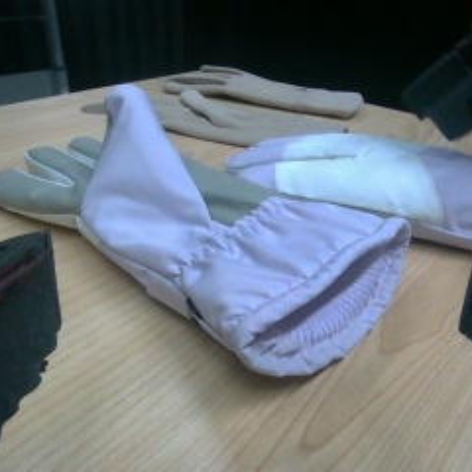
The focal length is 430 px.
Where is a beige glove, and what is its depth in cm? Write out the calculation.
Location: (219, 81)
Opposite edges: (175, 76), (360, 104)
Span in pixels = sqrt((360 - 175)**2 + (104 - 76)**2) = 187 px
Actual span ~ 23.6 cm
Depth = focal length * actual span / span in pixels = 430 * 23.6 / 187 = 54.3 cm
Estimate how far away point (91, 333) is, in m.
0.18
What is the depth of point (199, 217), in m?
0.20
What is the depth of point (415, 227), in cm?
24.2
